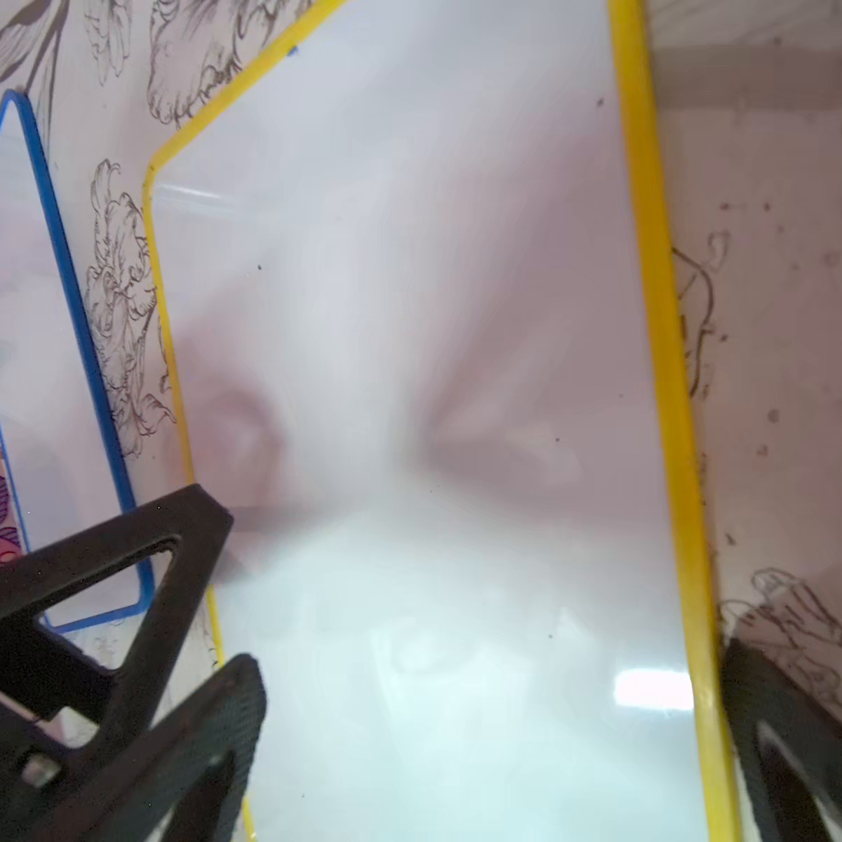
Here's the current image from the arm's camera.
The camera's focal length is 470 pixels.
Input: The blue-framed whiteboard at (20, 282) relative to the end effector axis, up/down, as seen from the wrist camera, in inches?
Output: 0.8 up
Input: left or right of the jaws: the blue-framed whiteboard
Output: left
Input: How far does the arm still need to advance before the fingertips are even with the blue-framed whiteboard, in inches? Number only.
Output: 9.9
